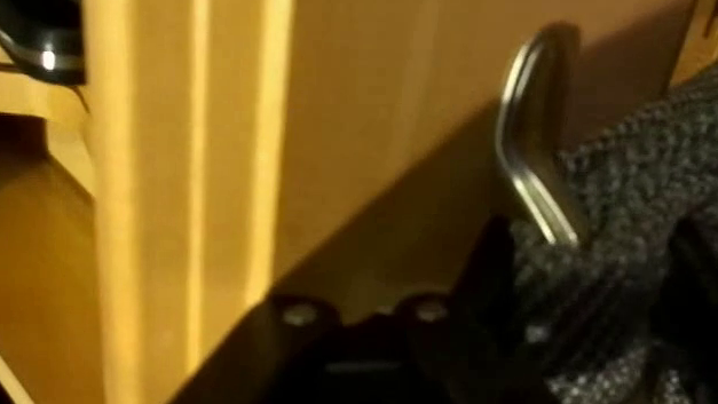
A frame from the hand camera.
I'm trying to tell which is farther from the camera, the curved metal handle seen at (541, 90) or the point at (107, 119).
curved metal handle seen at (541, 90)

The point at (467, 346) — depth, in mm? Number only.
115

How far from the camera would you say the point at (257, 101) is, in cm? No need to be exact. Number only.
13

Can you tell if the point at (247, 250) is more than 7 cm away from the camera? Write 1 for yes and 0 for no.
1

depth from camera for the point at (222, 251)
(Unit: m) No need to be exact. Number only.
0.14

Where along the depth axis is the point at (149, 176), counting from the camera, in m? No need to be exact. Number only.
0.13

